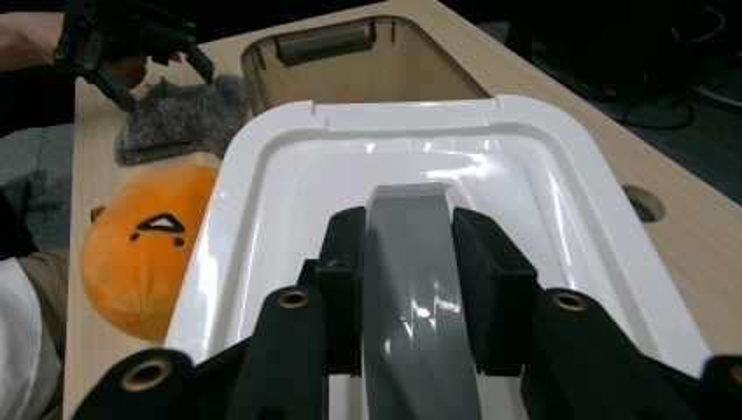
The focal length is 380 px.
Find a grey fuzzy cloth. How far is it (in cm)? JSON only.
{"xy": [186, 118], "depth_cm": 42.5}
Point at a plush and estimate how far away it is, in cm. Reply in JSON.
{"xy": [142, 231], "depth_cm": 23.6}
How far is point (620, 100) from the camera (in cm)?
158.6
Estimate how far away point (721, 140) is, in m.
1.45
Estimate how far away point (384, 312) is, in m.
0.08
